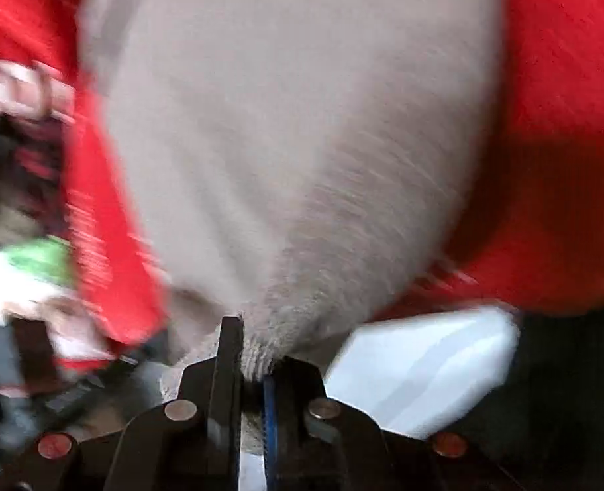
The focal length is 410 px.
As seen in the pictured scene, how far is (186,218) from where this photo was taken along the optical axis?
0.918ft

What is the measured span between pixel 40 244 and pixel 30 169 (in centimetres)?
25.1

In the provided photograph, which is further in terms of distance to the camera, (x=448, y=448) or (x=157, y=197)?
(x=157, y=197)

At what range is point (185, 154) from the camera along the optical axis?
0.25 metres

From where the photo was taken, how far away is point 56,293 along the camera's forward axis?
95.1 cm

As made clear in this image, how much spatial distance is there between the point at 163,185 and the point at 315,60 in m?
0.17

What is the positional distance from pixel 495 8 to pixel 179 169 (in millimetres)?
220

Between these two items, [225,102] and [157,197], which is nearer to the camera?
[225,102]

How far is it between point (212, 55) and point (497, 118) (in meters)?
0.16

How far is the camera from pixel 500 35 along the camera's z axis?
0.341 ft

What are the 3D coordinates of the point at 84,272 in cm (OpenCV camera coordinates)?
(-53.1, 7.1, 90.9)

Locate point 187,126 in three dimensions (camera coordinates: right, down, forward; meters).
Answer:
(-0.072, -0.075, 0.245)

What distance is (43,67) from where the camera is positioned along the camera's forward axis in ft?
1.90

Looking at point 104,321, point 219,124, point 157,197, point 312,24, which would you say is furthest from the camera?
point 104,321

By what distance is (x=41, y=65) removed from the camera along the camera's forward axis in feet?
1.88

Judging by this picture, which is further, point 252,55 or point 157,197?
point 157,197

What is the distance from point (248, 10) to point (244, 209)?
107 millimetres

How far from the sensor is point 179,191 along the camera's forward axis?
27.4cm

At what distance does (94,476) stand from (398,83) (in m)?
0.14

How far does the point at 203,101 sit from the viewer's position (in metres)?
0.23

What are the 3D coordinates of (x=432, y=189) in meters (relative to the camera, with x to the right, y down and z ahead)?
(0.041, -0.017, 0.124)

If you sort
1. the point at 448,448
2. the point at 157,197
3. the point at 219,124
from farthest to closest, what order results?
1. the point at 157,197
2. the point at 219,124
3. the point at 448,448

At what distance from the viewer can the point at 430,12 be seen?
0.11 m
